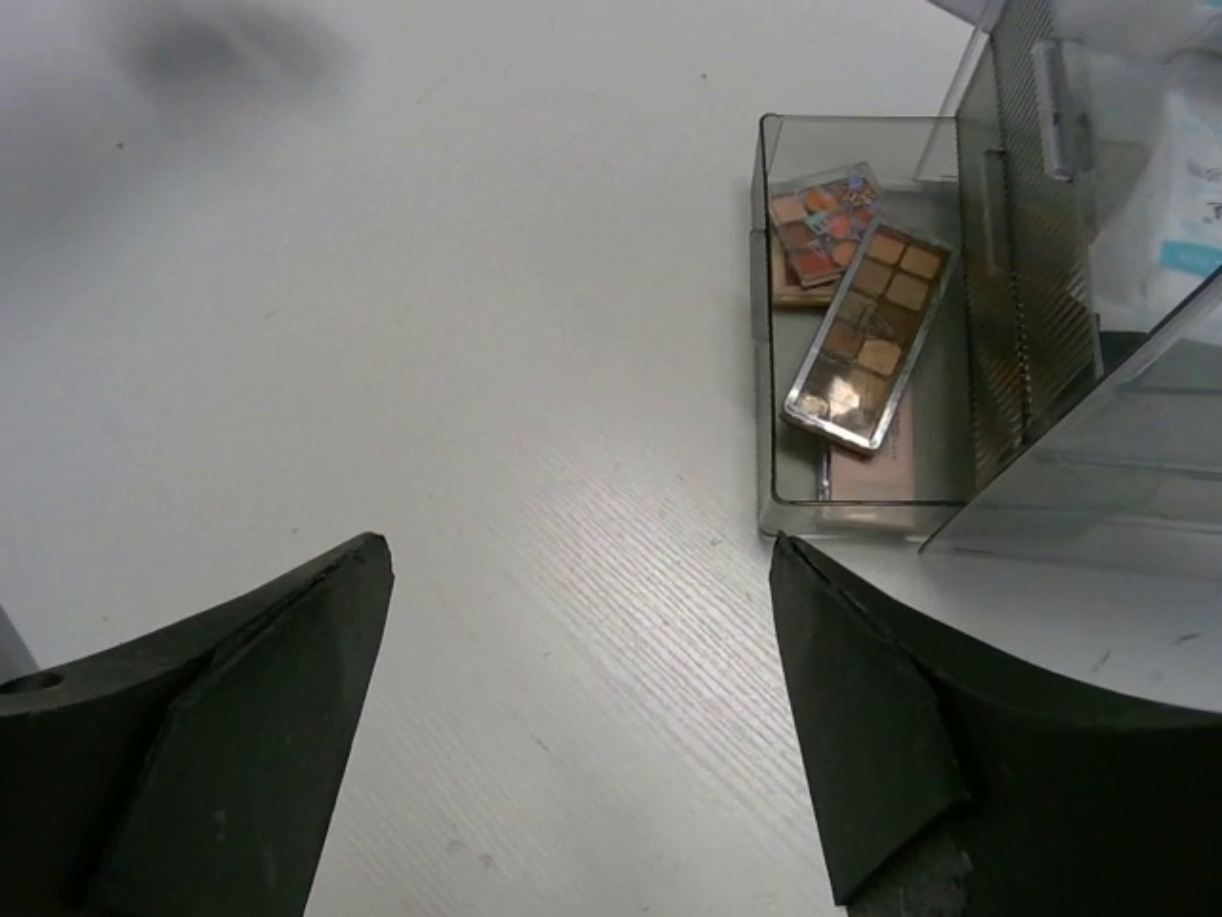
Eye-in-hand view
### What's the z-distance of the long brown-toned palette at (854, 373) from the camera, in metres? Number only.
0.378

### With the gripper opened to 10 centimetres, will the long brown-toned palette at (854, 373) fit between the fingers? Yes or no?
yes

